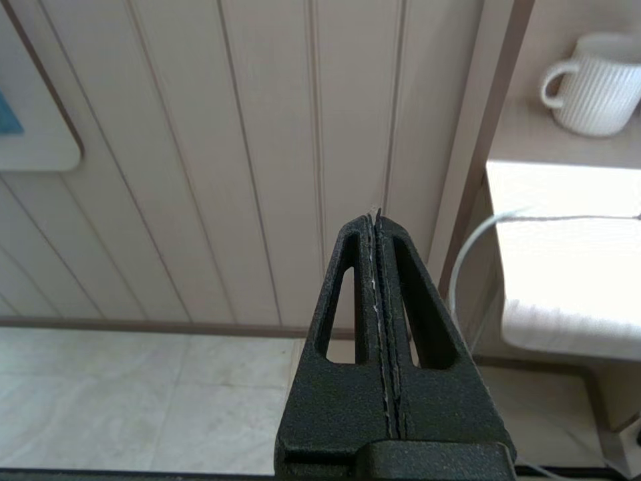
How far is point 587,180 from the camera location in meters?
0.480

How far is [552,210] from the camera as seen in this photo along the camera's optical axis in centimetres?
45.0

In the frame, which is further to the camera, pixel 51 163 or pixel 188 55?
pixel 51 163

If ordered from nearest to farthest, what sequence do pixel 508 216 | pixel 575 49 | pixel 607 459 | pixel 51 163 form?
1. pixel 508 216
2. pixel 575 49
3. pixel 51 163
4. pixel 607 459

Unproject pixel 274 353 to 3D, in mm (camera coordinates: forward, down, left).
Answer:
(1124, 291, 116)

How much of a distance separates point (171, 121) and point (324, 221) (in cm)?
32.3

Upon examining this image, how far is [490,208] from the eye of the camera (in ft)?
1.537

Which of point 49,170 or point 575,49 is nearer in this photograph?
point 575,49

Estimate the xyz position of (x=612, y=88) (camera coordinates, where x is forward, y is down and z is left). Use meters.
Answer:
(0.485, -0.173, -0.332)

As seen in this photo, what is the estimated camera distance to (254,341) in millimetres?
1145

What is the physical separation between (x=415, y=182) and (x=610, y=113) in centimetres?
31.3

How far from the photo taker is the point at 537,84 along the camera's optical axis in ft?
1.731

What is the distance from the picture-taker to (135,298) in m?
1.077

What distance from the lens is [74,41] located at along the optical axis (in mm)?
624

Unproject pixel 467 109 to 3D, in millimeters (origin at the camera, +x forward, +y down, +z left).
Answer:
(574, -173, -195)

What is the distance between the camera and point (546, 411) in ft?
3.321

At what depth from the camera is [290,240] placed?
35.19 inches

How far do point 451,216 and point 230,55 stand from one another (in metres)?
0.385

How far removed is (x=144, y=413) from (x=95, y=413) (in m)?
0.119

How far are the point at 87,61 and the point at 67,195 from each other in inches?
11.60

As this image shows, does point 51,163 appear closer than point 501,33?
No

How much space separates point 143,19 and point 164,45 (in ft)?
0.128

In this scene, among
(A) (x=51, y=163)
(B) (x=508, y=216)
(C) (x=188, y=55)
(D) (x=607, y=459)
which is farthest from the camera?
(D) (x=607, y=459)
